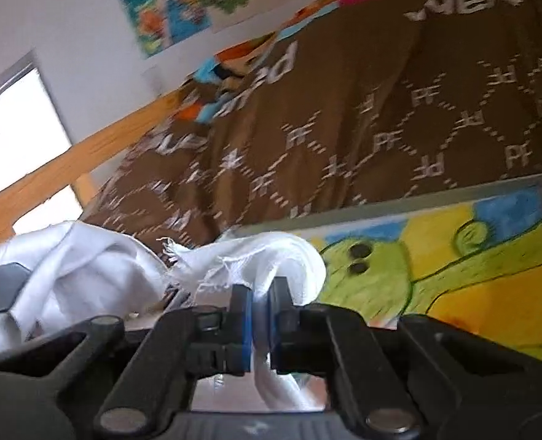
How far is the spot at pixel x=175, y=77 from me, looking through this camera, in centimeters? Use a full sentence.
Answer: From the lens, the spot at pixel x=175, y=77 is about 127.2 cm away.
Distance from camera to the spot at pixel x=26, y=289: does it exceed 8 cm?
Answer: yes
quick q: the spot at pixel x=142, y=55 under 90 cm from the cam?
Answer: no
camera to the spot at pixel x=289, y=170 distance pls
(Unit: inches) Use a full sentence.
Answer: Seen from the camera, the spot at pixel x=289, y=170 lies at a depth of 21.9 in.
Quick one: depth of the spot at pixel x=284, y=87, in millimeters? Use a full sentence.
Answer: The distance from the camera to the spot at pixel x=284, y=87 is 638 mm.
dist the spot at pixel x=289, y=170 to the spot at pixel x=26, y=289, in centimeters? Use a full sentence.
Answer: The Euclidean distance from the spot at pixel x=289, y=170 to the spot at pixel x=26, y=289 measures 41.1 cm.
